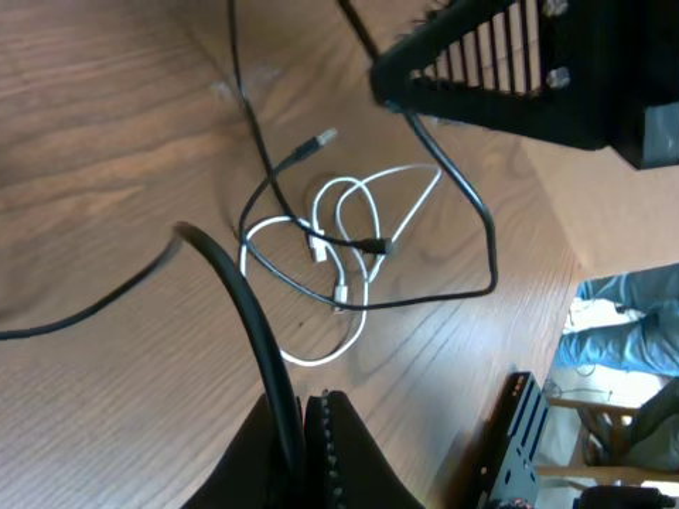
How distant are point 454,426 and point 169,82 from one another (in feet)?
1.331

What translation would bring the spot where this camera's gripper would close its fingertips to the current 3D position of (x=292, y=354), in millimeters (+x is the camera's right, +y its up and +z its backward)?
(-28, -41, -249)

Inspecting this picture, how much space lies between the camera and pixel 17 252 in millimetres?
231

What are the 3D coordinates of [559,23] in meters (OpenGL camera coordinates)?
(0.068, 0.071, -0.146)

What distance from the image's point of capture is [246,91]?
0.376m

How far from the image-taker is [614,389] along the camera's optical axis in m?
2.188

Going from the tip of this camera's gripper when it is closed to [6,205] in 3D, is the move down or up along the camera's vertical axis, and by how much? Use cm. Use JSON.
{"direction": "up", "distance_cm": 6.0}

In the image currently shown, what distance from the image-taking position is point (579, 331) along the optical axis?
75.59 inches

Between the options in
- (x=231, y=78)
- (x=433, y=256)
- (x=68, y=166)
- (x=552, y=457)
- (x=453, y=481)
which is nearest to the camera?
(x=68, y=166)

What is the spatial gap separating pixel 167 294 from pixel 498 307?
0.432 meters

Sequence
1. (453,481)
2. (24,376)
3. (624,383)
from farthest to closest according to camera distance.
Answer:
(624,383), (453,481), (24,376)

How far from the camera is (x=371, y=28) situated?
53.9 centimetres

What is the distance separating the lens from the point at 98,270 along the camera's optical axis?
25.9 centimetres

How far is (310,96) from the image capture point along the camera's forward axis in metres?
0.432

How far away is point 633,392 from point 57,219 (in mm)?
2469

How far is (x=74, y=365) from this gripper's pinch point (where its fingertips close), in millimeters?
198

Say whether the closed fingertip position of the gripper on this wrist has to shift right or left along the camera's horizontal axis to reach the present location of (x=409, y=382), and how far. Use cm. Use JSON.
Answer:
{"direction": "right", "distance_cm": 7.3}

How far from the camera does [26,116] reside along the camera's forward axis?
9.83 inches

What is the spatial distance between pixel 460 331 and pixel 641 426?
173.7cm

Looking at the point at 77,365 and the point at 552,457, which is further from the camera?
the point at 552,457

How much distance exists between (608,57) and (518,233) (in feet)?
1.876

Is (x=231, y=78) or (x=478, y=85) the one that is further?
(x=231, y=78)

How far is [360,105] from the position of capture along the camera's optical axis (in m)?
0.485

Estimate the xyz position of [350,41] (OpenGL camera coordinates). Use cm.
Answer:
(1.1, 23.2, -50.1)

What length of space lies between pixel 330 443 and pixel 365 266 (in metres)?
0.358

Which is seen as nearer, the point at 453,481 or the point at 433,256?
the point at 453,481

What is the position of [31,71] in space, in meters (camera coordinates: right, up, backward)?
(-0.183, 0.109, -0.258)
